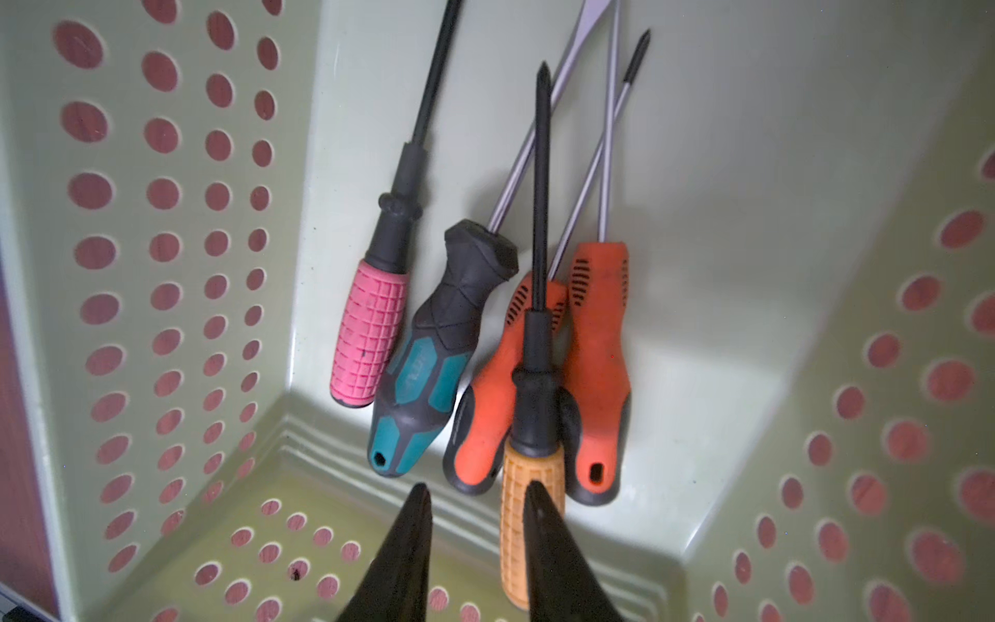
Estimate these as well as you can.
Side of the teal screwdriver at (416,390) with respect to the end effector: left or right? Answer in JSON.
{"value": "left"}
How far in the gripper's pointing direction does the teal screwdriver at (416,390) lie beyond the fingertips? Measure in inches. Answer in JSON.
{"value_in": 1.4}
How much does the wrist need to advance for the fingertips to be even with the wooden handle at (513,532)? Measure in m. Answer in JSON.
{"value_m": 0.006}
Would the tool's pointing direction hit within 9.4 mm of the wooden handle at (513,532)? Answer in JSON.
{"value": false}
